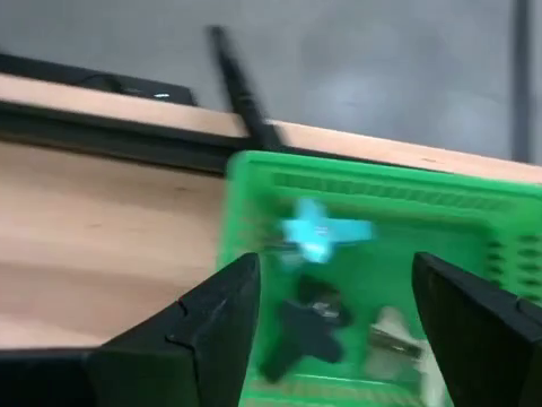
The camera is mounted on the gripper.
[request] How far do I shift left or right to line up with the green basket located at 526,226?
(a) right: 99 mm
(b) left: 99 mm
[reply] (a)
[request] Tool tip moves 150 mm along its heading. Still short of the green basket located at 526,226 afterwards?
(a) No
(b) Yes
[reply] (a)
